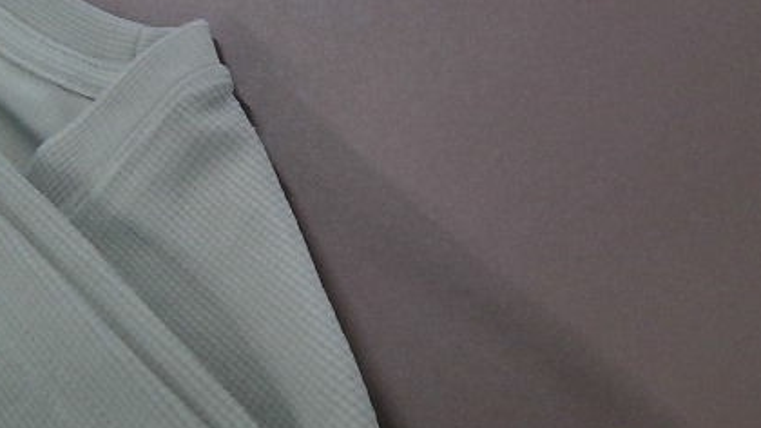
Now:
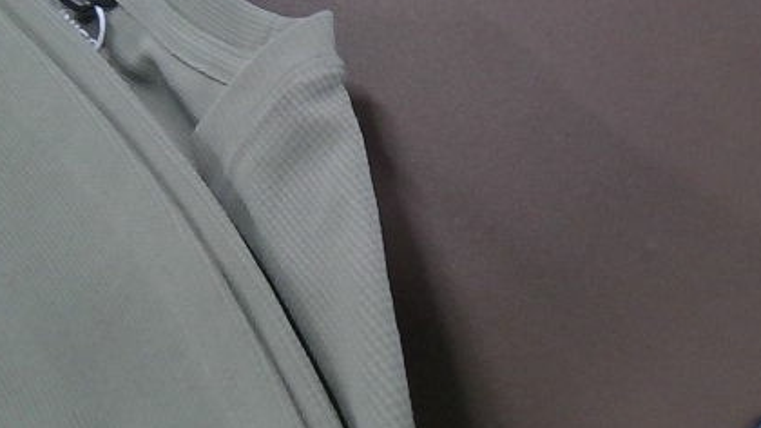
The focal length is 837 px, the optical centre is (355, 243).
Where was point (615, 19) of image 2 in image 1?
[692, 176]
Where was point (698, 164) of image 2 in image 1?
out of view
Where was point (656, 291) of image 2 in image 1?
out of view
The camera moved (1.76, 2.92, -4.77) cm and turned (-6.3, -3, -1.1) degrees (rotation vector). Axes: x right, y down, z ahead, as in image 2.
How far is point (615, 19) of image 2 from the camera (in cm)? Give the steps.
Match in image 1: (692, 176)
Lens distortion: small
With the camera's turn undone = (692, 176) rotated by (6.3, 3, 1.1) degrees = (752, 87)
Disparity in x = 752 - 615 = 137 px
Pixels from centre = 752 - 355 = 397 px
Depth = (focal length * move right - pixels from centre * move ahead) / disparity = (837 * 1.76 - 397 * (-4.77)) / 137 = (1473.12 - (-1893.69)) / 137 = 3366.81 / 137 = 24.6 cm
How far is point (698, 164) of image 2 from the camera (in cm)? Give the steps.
Match in image 1: out of view, so can't triangulate
Estimated depth: about 23.8 cm
